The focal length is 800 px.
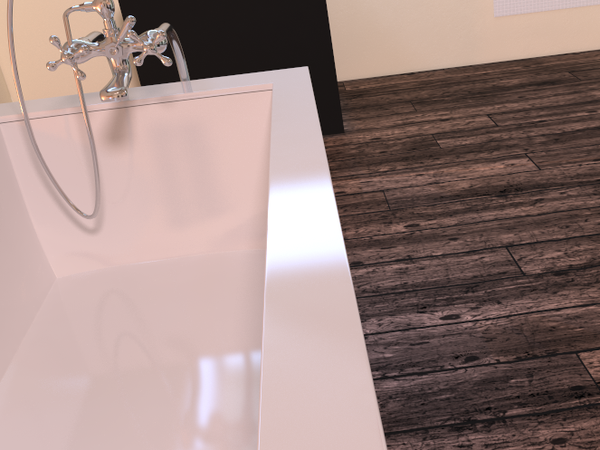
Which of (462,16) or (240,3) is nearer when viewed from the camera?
(240,3)

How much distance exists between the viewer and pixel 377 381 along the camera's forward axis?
1.86 m

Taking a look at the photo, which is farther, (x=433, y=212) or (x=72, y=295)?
(x=433, y=212)

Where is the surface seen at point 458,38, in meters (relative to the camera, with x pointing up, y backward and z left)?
(1.10, -4.73, -0.93)

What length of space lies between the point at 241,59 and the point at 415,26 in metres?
1.48

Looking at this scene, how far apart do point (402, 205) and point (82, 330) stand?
1.46 m

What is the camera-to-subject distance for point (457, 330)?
6.61 ft

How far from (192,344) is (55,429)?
0.30m

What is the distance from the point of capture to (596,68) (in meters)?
4.35

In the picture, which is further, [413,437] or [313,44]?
[313,44]

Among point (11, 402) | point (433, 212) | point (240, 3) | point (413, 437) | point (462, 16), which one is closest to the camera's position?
point (11, 402)

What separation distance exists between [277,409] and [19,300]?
1.19 metres

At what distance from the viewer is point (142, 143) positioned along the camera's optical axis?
74.6 inches

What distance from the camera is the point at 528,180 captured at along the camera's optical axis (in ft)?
9.55

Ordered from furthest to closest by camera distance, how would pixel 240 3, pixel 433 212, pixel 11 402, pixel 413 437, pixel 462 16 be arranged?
pixel 462 16 > pixel 240 3 > pixel 433 212 > pixel 413 437 > pixel 11 402

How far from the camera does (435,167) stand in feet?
10.4

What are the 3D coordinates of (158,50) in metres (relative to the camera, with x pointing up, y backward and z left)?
(0.35, -1.64, 0.28)

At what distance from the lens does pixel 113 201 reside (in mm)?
1924

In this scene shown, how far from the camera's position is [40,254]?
6.25ft

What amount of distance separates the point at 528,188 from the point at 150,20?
5.88 ft

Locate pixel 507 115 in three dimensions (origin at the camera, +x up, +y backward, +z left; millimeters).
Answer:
(514, -3722, -971)

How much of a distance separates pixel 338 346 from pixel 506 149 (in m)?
2.67

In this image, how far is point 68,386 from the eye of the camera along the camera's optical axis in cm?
147
